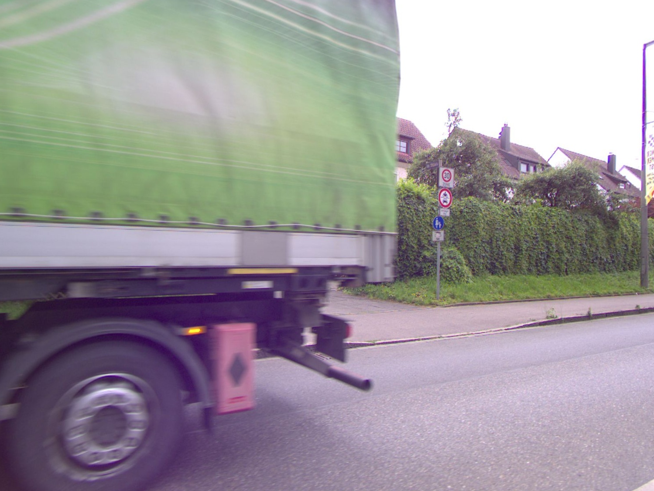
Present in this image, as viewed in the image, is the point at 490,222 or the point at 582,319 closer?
the point at 582,319

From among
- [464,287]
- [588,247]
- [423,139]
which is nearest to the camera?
[423,139]

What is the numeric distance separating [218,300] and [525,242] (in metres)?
17.7

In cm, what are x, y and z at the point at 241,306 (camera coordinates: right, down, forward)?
(-71, 49, 353)

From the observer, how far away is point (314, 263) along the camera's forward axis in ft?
10.9

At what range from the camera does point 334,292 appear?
4.08 metres

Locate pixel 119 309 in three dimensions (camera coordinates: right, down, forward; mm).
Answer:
(-1939, 570, 3908)

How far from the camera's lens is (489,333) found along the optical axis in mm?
9152

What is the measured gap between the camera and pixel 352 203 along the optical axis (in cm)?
352

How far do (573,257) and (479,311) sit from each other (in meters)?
11.8

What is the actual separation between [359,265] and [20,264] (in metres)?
2.32

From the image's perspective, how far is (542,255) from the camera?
63.5 feet

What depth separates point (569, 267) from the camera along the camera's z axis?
20222 millimetres

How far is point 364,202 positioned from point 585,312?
11.2 m

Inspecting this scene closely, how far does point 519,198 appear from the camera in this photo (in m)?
20.7

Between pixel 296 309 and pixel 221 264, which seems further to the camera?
pixel 296 309

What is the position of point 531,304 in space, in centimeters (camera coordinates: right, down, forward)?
(609, 170, 1317)

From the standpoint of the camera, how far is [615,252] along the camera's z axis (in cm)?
2297

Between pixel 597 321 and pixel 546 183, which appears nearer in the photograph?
pixel 597 321

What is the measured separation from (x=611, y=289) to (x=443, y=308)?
10.8m

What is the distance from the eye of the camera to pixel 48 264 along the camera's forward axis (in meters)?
2.24

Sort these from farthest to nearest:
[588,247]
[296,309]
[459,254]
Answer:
[588,247] > [459,254] > [296,309]

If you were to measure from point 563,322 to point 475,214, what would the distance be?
6553 millimetres
